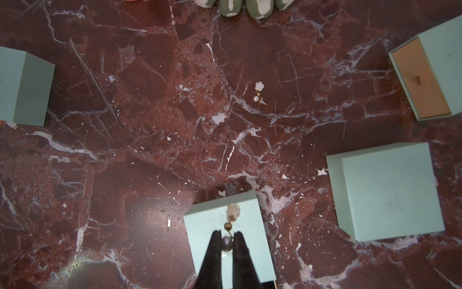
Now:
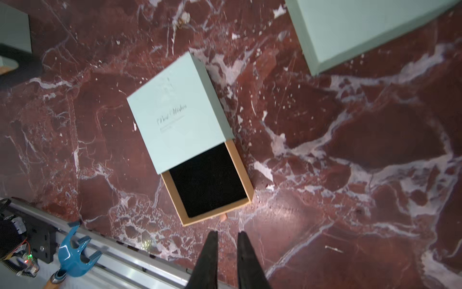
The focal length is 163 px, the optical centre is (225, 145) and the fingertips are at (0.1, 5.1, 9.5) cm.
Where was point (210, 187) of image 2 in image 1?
out of view
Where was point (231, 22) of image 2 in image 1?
[284, 165]
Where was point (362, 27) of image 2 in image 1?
[386, 228]
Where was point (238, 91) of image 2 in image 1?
[280, 221]
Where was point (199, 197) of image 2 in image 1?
out of view
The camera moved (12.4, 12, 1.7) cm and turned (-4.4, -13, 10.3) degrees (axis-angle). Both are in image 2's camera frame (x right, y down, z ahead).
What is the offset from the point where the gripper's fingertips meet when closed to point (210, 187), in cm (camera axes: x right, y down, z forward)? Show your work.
Match in image 1: out of view, so can't triangulate
Depth by eye ≈ 18.8 cm
Right of the camera ≈ -1.8 cm
Down from the camera ≈ 4.6 cm
From the fingertips = (right, down, depth) - fingertips = (-1.8, 4.6, 18.8) - (0.1, 5.1, 9.5) = (-1.9, -0.5, 9.3) cm
Would the fingertips close on that exact spot? no
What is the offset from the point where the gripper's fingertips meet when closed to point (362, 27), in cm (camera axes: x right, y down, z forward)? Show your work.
Match in image 1: (386, 228)
Lens distortion: small, but non-square pixels can throw off triangulation
Depth by eye ≈ 12.2 cm
Right of the camera ≈ 10.3 cm
Down from the camera ≈ -8.2 cm
From the fingertips = (right, down, depth) - fingertips = (10.3, -8.2, 12.2) - (0.1, 5.1, 9.5) = (10.2, -13.3, 2.7) cm
Would the fingertips close on that exact spot? no
